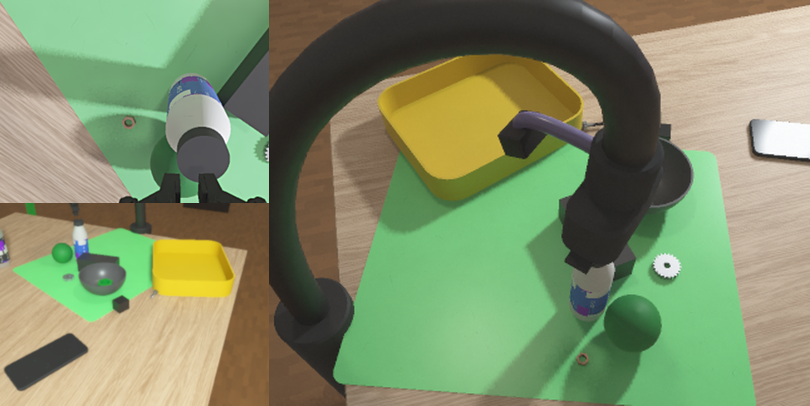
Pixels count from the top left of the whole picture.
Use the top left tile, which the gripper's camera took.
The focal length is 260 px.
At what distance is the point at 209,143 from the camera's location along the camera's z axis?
0.139 m

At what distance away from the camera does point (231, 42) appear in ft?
0.817

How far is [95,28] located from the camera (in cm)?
26.7

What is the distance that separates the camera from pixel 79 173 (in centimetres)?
32.1

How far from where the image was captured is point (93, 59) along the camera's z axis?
0.277 m

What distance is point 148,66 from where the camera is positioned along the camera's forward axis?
10.61 inches
